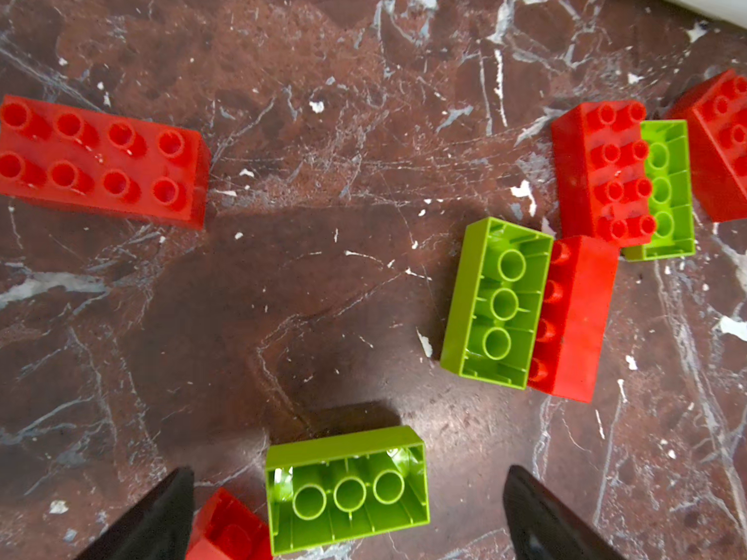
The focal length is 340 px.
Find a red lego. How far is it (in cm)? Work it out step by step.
Location: (583, 264)
Endpoints: (558, 396), (588, 237)
Size in the image = √((588 − 558)² + (396 − 237)²) = 162 px
Actual size ≈ 6.3 cm
Depth = focal length × actual size ÷ size in the image = 340 × 6.3 ÷ 162 = 13.2 cm
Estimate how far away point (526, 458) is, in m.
0.170
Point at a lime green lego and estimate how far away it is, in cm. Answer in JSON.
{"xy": [347, 488], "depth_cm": 13.6}
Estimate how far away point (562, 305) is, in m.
0.140
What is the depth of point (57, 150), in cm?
11.7
